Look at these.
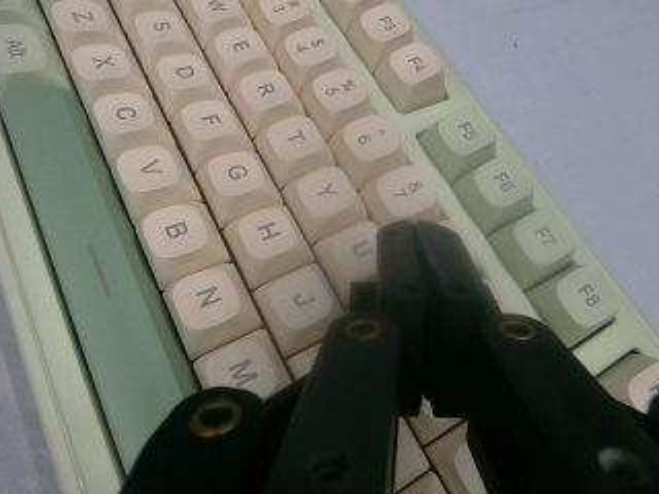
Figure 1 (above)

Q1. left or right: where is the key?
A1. left

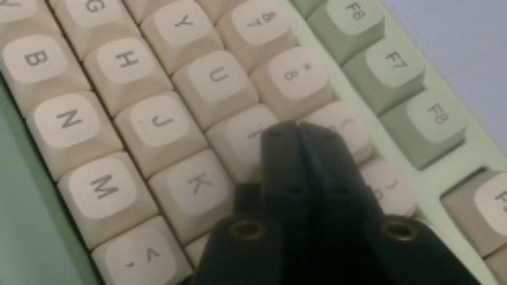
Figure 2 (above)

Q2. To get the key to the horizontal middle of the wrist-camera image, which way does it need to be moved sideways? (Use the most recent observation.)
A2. right

